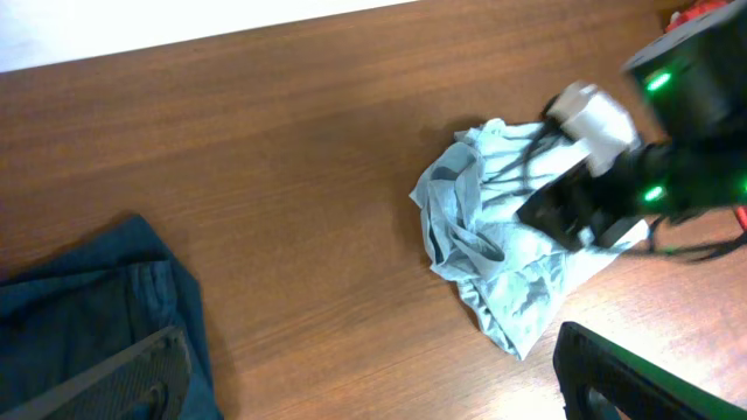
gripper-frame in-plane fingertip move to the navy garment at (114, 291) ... Left 27 centimetres and down 17 centimetres.
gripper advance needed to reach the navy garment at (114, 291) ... 24 centimetres.
